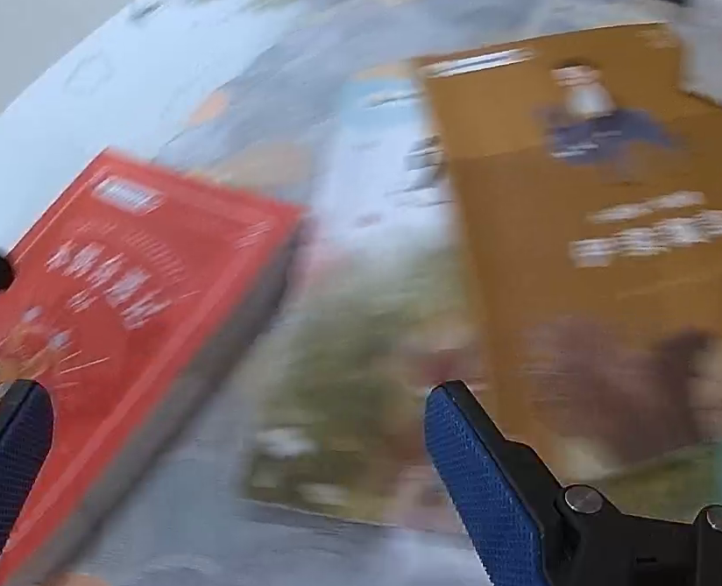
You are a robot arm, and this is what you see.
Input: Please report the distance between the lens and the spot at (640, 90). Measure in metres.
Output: 0.227 metres
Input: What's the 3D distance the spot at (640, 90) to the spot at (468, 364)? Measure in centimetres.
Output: 16.3 centimetres
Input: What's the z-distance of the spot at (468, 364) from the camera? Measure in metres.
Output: 0.185 metres
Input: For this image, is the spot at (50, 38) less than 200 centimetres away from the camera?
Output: yes
